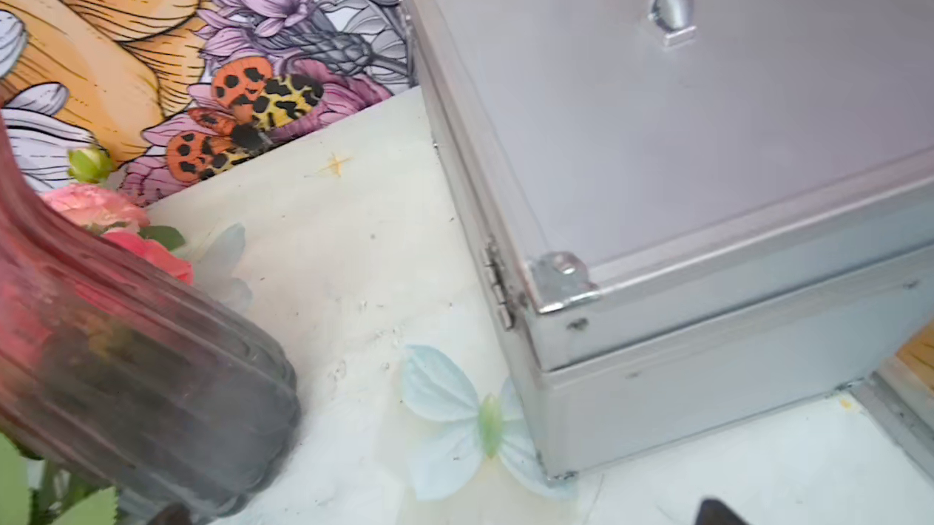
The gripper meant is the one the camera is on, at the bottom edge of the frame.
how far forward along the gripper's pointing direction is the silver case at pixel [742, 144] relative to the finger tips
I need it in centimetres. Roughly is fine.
7
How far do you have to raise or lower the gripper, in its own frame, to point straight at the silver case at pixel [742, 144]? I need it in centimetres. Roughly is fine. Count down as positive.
-5
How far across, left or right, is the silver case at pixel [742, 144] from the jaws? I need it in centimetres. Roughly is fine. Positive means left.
-8
